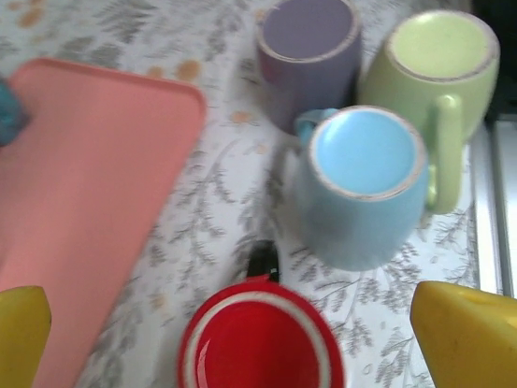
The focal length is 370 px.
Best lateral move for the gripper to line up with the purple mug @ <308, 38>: right.
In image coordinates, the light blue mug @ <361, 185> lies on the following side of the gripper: right.
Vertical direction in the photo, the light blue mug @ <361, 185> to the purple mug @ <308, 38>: up.
